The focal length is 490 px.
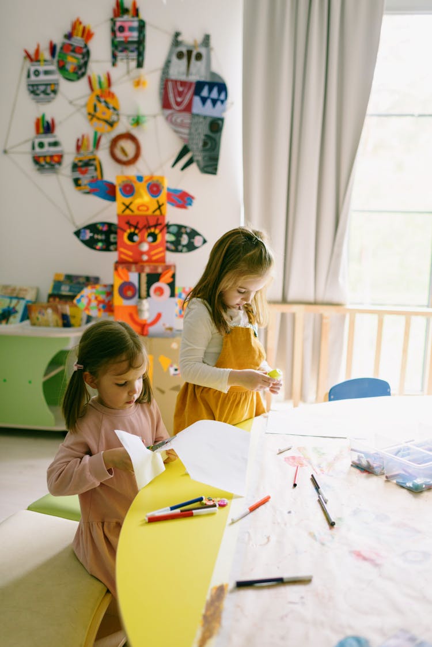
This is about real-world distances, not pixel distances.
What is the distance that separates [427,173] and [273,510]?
93.6 inches

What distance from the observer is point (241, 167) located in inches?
103

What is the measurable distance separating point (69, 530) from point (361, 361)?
6.89 feet

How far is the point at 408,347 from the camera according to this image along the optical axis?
2.45 meters

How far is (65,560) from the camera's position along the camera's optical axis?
39.8 inches

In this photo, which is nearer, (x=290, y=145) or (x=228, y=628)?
(x=228, y=628)

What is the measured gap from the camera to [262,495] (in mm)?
880

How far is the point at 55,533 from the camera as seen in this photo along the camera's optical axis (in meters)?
1.11

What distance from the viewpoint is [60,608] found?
889 mm

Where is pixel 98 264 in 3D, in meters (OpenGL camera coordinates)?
(-0.66, 0.33, -2.75)

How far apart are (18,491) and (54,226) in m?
1.43

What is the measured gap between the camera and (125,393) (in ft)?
3.55

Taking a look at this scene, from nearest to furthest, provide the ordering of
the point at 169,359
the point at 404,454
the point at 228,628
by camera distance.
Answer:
the point at 228,628 < the point at 404,454 < the point at 169,359

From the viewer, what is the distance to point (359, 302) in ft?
9.12

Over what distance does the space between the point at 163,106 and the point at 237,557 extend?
2393 millimetres

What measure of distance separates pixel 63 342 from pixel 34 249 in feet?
2.18

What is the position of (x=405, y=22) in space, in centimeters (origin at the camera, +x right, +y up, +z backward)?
(98, 155, -251)

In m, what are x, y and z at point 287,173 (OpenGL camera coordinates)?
(0.37, 0.77, -2.51)

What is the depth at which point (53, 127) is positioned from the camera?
265cm

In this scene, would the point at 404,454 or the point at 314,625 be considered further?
the point at 404,454

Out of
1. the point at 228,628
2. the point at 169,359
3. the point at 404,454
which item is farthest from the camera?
the point at 169,359

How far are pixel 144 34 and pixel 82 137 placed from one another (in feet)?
2.02

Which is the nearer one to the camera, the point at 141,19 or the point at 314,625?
the point at 314,625
